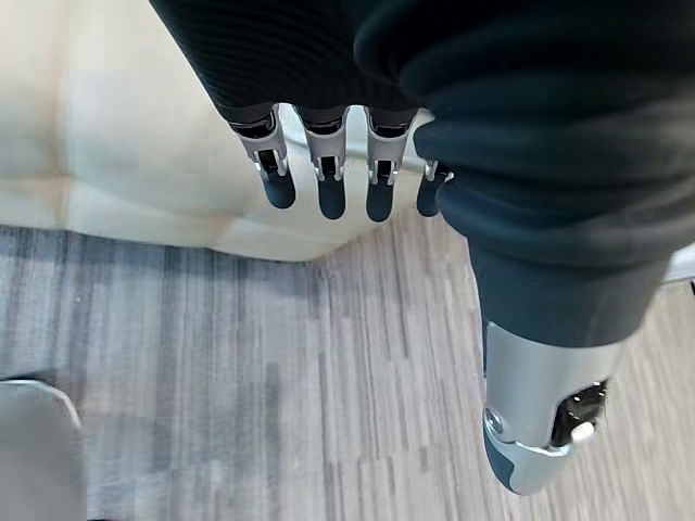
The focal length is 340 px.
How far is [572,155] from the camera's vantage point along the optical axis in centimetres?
4.3

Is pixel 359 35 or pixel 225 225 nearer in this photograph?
pixel 359 35

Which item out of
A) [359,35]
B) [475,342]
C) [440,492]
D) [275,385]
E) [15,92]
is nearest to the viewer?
[359,35]

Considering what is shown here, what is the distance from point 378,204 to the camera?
190 mm

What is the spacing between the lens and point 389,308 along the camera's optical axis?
966 millimetres

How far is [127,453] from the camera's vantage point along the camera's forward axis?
52.4 centimetres

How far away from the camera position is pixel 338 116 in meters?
0.137

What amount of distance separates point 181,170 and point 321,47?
0.345 m

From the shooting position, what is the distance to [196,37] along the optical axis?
67 millimetres

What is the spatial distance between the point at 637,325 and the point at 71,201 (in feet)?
1.701

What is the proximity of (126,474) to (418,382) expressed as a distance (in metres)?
0.702

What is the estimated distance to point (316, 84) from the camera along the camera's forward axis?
0.078m

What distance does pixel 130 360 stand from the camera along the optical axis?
56.0 centimetres

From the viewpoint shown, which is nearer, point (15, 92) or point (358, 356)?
point (15, 92)

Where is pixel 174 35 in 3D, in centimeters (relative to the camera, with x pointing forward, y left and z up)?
(7.0, 3.8, 5.1)

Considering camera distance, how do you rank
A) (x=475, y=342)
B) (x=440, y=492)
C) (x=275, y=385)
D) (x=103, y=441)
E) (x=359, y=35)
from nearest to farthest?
(x=359, y=35) → (x=103, y=441) → (x=275, y=385) → (x=440, y=492) → (x=475, y=342)

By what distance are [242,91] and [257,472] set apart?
714 mm

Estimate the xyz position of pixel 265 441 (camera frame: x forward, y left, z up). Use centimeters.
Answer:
(66.8, 17.7, -31.9)

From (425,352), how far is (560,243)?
101.5 cm

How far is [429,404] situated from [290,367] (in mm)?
467

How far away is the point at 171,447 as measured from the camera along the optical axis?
56.4 cm

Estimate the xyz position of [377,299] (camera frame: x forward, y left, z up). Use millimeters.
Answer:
(947, -61, -55)

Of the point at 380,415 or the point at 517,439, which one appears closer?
the point at 517,439
